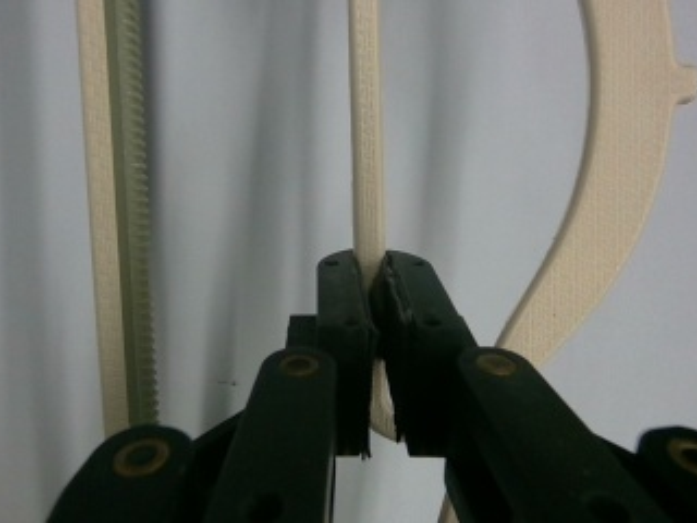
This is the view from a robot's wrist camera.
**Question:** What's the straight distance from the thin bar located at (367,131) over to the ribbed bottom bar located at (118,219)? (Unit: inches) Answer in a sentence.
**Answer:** From the thin bar located at (367,131) to the ribbed bottom bar located at (118,219) it is 2.0 in.

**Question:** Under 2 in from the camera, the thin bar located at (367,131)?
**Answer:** no

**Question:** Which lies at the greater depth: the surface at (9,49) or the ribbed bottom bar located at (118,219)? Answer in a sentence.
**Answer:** Of the pair the surface at (9,49) and the ribbed bottom bar located at (118,219), the one farther out is the surface at (9,49).

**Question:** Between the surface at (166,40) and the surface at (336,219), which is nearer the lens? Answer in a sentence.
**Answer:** In the depth comparison of the surface at (336,219) and the surface at (166,40), the closer one is the surface at (166,40).

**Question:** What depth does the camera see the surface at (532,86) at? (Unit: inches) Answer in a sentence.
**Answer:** Looking through the camera, the surface at (532,86) is about 8.9 in away.

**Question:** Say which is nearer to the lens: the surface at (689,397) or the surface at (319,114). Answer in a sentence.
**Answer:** From the camera's viewpoint, the closer of the surface at (689,397) and the surface at (319,114) is the surface at (319,114).

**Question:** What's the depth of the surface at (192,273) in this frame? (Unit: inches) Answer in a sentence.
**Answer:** The surface at (192,273) lies at roughly 5.7 in from the camera.

